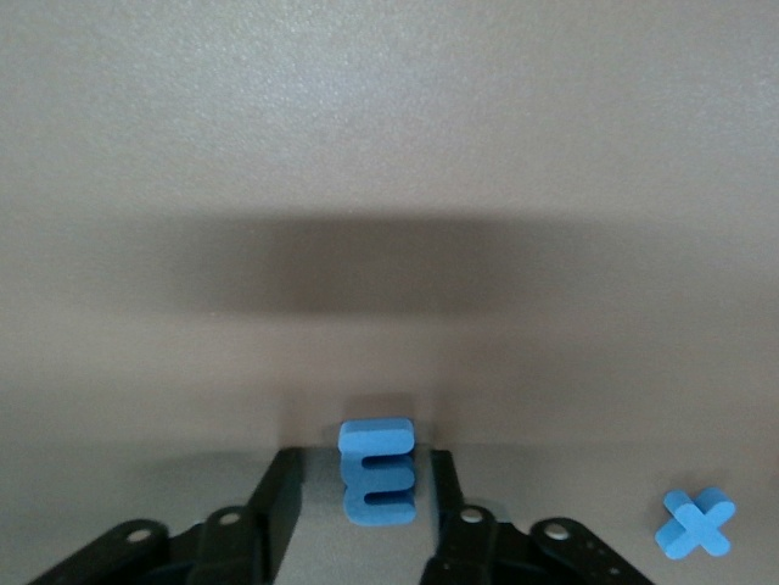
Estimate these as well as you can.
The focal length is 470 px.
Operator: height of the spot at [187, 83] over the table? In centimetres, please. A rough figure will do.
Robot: 0
